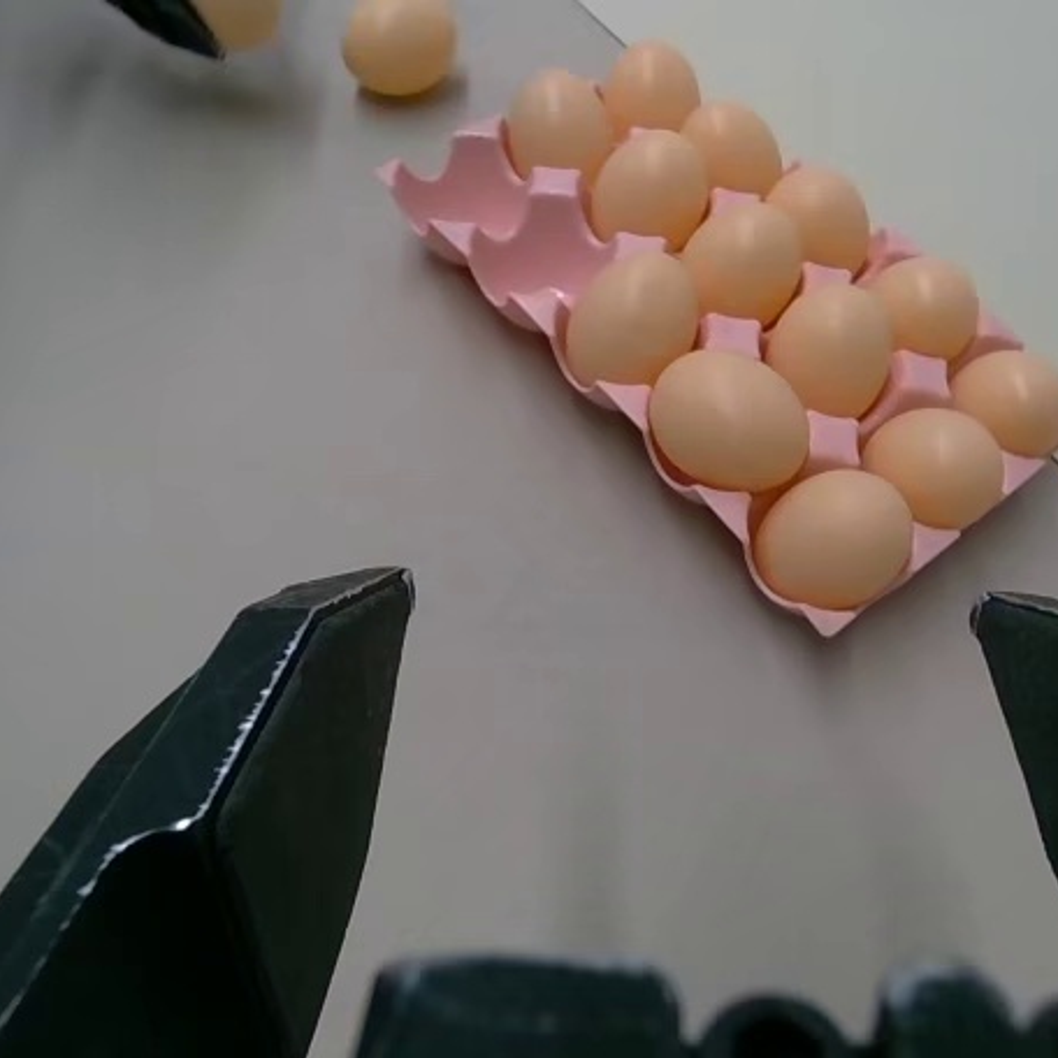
Carrying the corner egg seen at (938, 458) to the tan egg seen at (634, 319) means a horizontal move to the left in the frame.
With respect to the pink egg carton seen at (520, 233), the corner egg seen at (938, 458) is positioned to the right in the frame.
Toward the corner egg seen at (938, 458), the pink egg carton seen at (520, 233) must move in the image in this vertical direction: down.
